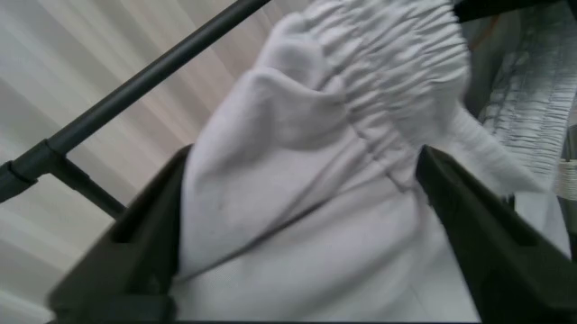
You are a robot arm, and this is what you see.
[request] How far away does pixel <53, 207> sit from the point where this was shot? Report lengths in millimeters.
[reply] 936 mm.
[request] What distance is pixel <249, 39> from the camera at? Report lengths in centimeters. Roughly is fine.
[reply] 102 cm.
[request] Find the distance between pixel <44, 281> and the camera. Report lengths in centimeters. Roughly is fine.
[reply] 99 cm.
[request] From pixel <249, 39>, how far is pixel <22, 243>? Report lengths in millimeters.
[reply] 1007 mm.
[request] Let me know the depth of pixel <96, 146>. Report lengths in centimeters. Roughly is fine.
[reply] 93 cm.
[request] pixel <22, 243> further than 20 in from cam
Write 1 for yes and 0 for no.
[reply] 1
